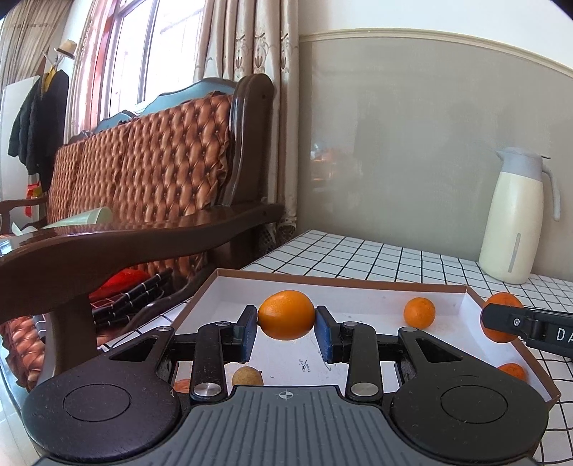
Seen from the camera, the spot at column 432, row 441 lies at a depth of 1.5 inches.
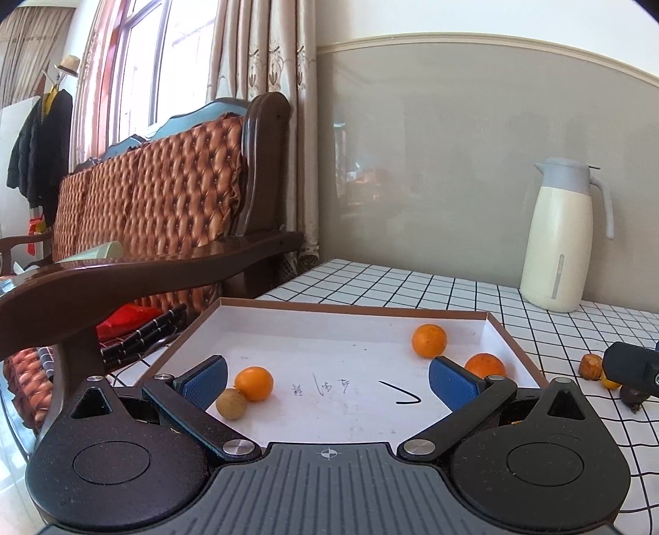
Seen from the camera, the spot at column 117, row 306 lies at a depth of 12.4 inches.
